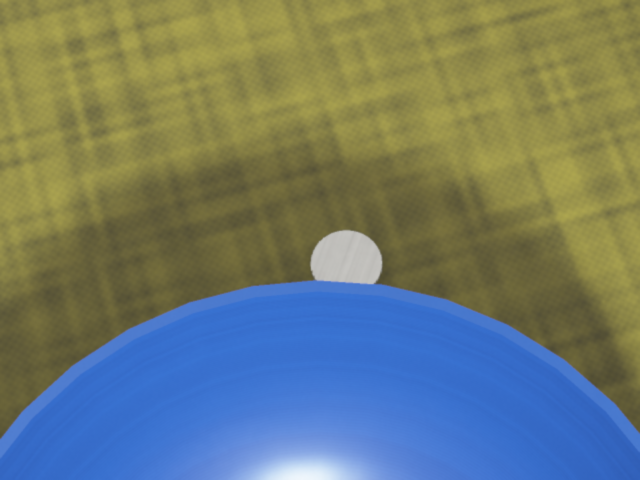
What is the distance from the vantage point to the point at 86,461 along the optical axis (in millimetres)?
436

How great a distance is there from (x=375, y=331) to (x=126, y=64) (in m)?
0.138

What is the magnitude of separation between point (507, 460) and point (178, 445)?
0.282 feet

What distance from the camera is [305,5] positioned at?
0.533 m

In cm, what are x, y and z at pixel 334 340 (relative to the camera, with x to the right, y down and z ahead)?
(0.4, 2.6, 44.1)

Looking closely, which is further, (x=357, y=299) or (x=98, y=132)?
(x=98, y=132)

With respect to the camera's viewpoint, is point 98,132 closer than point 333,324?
No

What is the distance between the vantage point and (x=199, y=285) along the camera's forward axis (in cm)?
49.4

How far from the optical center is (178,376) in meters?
0.439

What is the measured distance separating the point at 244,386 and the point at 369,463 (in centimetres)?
4.1

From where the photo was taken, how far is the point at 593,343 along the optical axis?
1.595 feet

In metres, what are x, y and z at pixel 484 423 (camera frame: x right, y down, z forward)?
(0.043, 0.047, 0.443)

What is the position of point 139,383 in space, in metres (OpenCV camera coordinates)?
(-0.046, 0.036, 0.434)

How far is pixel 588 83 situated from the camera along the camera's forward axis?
1.708 feet

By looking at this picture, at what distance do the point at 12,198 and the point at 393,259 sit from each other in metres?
0.114

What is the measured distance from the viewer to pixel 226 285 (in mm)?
494

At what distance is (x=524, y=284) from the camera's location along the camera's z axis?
0.494 meters

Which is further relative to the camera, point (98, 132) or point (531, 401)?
point (98, 132)

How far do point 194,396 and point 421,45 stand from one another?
14.4 centimetres

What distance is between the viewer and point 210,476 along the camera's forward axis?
0.455 m
